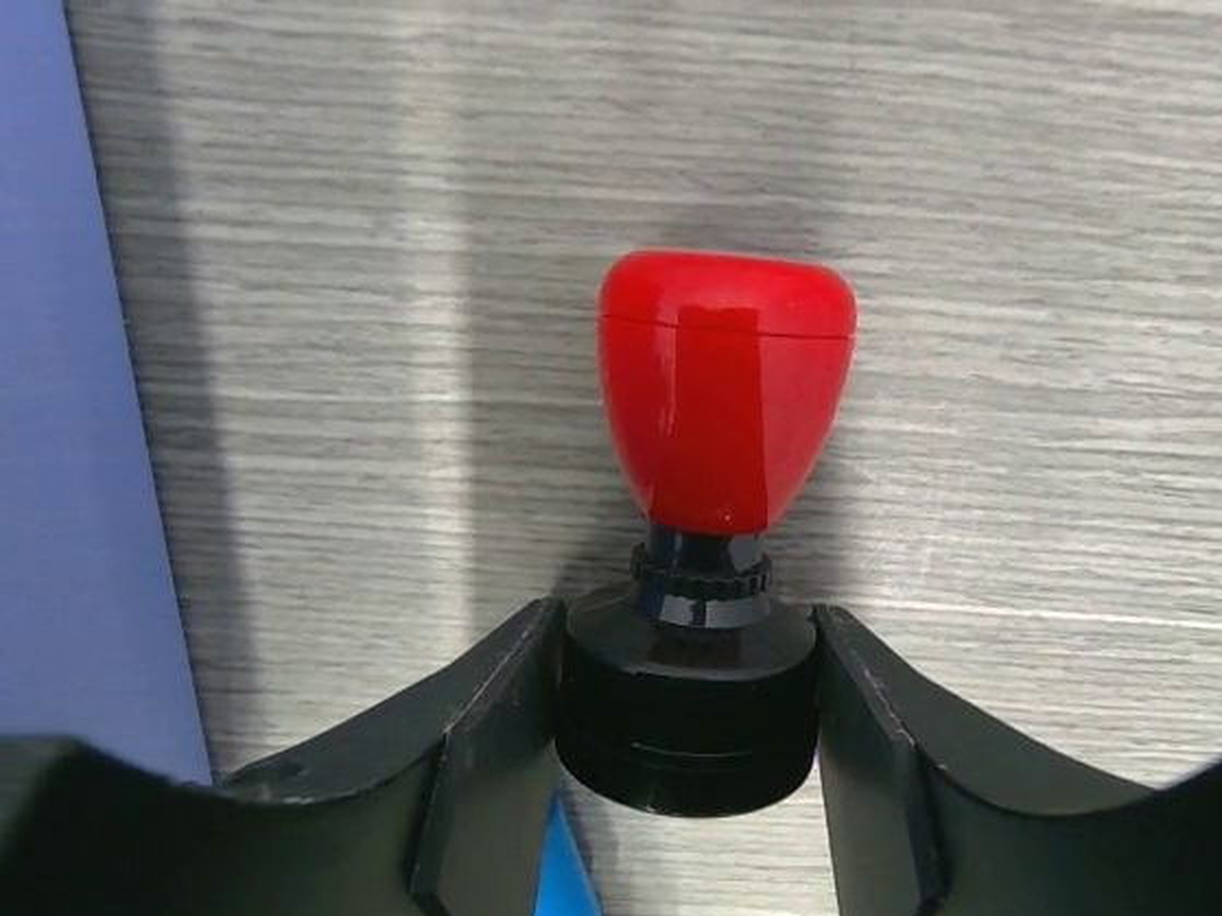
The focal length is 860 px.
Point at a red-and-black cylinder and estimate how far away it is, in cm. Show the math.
Position in the image: (722, 403)
Opposite edges: (679, 814), (733, 257)
Apparent span = √((733 - 679)² + (814 - 257)²) = 560 px
Actual span ≈ 7.7 cm
Depth = focal length × actual span / apparent span = 860 × 7.7 / 560 = 11.8 cm
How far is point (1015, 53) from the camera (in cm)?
12.5
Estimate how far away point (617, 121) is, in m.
0.13
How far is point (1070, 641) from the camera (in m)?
0.16
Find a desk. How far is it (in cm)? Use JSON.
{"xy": [1094, 263], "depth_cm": 13.5}
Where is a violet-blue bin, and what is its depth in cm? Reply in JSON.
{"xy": [88, 438], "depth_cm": 13.7}
